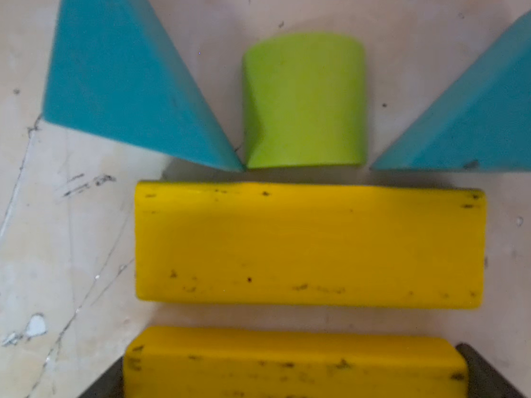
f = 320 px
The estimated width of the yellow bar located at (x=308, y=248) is 3.0 cm.
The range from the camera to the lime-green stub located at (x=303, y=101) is 8.1 cm.
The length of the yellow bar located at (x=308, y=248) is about 9.0 cm.
